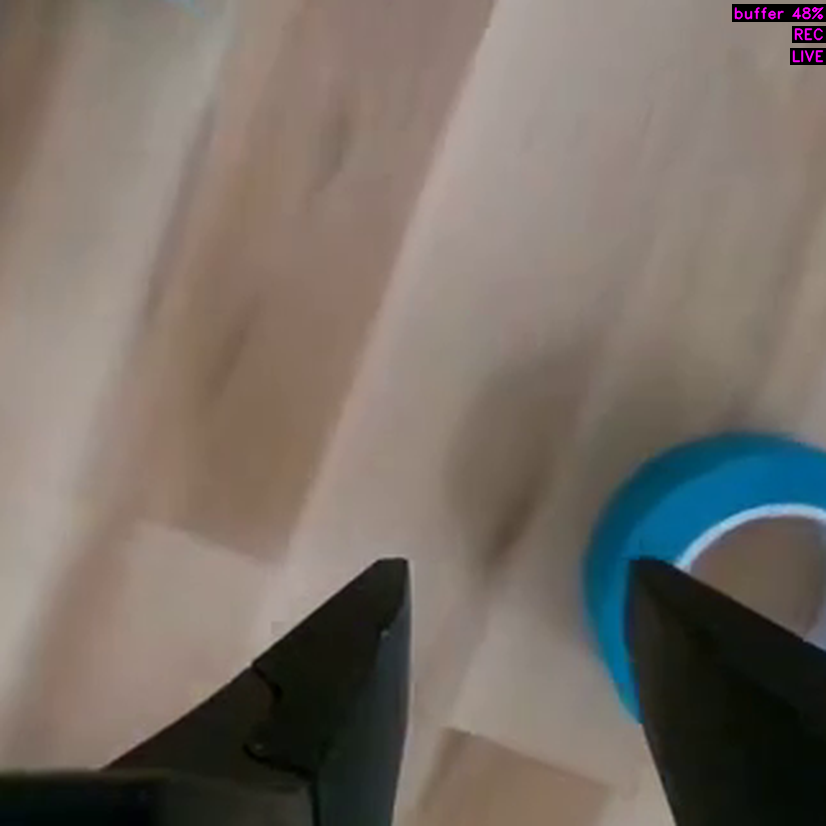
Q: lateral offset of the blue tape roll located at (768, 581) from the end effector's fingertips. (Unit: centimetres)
5.5 right
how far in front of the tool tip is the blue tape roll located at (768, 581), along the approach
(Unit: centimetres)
5.5
